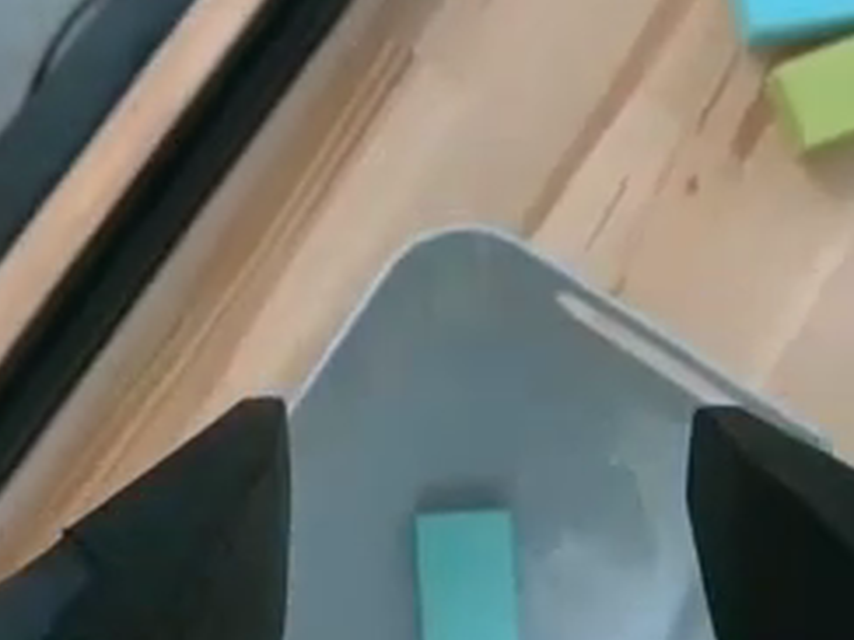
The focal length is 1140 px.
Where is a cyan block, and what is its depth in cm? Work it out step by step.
Location: (463, 540)
Endpoints: (423, 620), (517, 614)
Apparent size = √((517 − 423)² + (620 − 614)²) = 94 px
True size ≈ 2.8 cm
Depth = focal length × true size ÷ apparent size = 1140 × 2.8 ÷ 94 = 34.0 cm
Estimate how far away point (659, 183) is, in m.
0.378
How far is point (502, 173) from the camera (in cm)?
38.0
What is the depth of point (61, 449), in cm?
36.8
